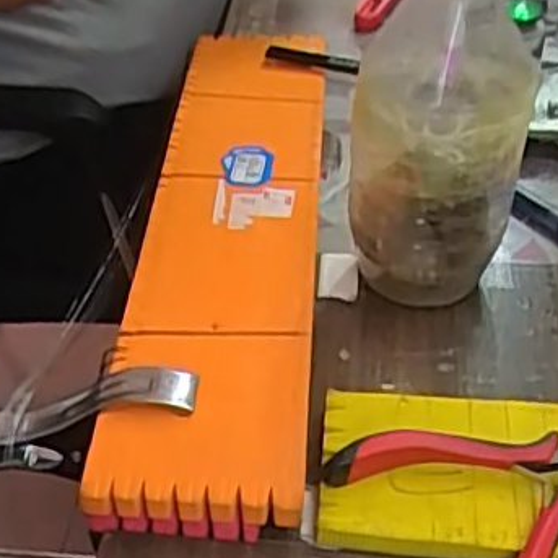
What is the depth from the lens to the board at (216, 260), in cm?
47.8
